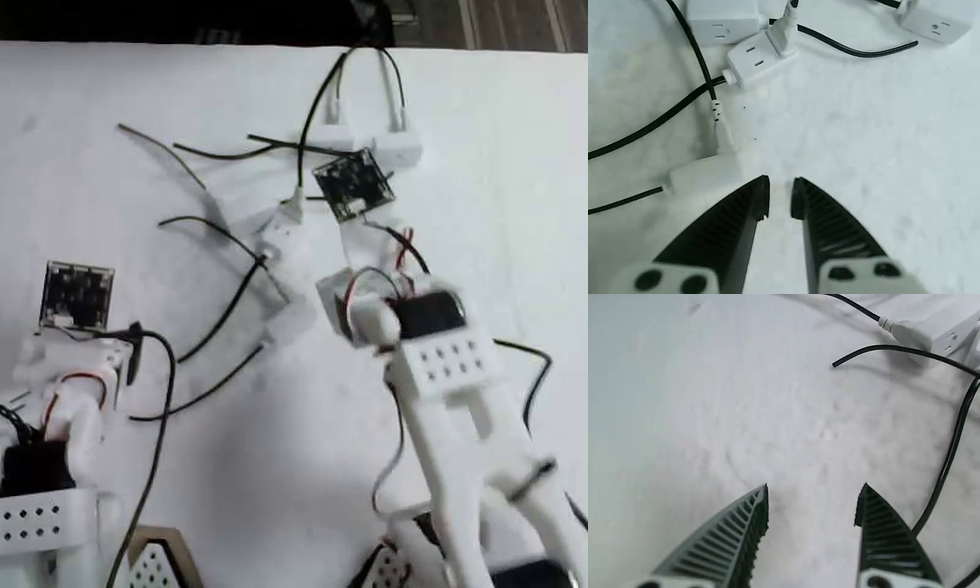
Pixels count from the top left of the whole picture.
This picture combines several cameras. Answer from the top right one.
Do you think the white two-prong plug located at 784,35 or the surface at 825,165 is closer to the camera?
The nearer one is the white two-prong plug located at 784,35.

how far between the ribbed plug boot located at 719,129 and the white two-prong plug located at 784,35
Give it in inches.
Approximately 3.0 inches.

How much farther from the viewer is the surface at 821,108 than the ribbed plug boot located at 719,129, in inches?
Around 1.2 inches, I think.

